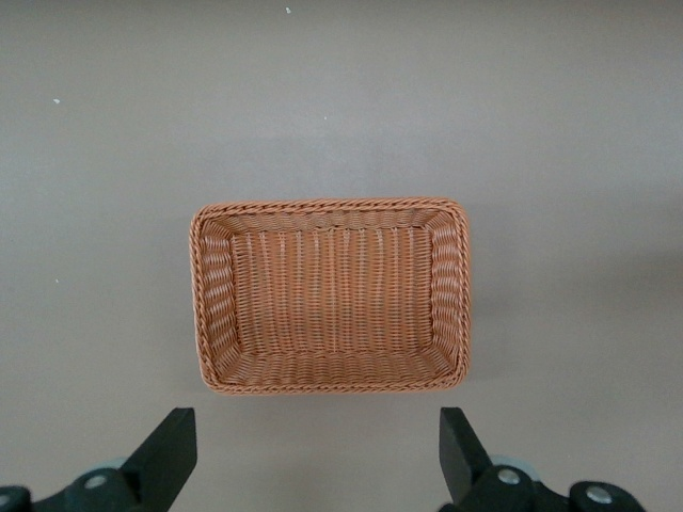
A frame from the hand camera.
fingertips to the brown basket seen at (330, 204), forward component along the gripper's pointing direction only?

0.348 m

